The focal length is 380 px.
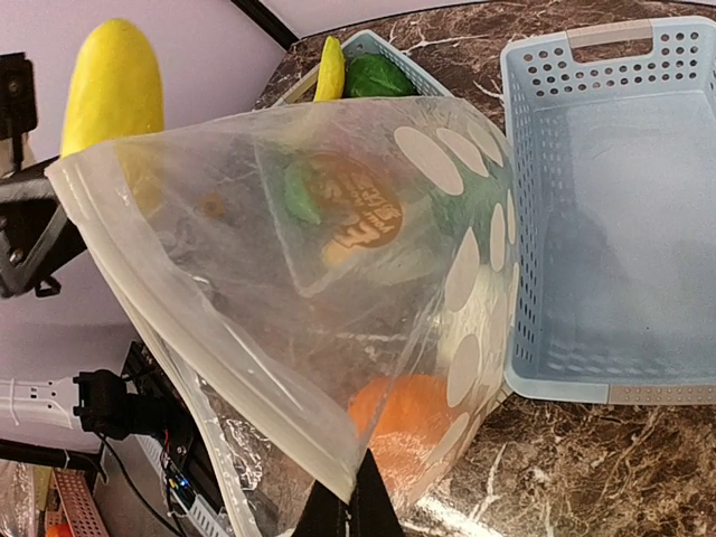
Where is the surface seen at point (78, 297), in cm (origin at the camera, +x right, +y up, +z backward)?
(-48.8, -5.0, -57.8)

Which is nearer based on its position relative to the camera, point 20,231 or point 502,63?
point 20,231

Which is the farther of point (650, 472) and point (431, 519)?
point (431, 519)

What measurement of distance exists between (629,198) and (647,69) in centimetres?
12.9

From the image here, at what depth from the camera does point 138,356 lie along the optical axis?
2.103 ft

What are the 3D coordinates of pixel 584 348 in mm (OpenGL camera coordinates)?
(180, -60, -249)

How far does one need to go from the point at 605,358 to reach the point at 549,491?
109 mm

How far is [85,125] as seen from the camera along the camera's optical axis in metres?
0.134

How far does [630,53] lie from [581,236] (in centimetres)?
23.4

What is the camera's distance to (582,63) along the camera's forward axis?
269 mm

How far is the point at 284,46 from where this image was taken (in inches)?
29.20

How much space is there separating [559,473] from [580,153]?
273 millimetres

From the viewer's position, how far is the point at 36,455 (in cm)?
51.7

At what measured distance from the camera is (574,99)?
30.6 centimetres

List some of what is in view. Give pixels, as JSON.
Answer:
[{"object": "bag", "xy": [337, 247]}, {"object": "zipper", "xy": [203, 337]}]

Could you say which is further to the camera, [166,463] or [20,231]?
[166,463]

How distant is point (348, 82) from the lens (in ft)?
1.381

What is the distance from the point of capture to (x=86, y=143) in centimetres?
13.5
